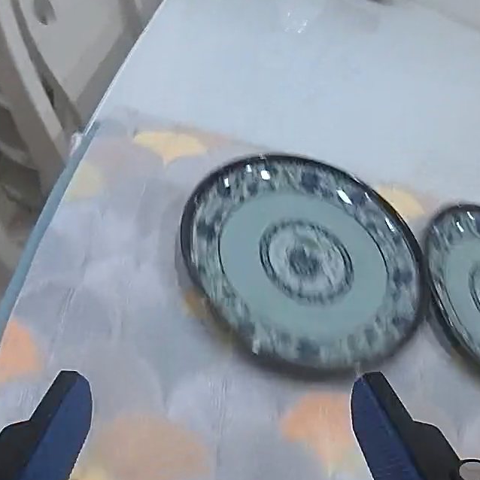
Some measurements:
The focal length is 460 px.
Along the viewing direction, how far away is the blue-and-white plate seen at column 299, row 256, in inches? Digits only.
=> 11.7
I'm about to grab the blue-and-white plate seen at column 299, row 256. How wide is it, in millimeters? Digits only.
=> 164
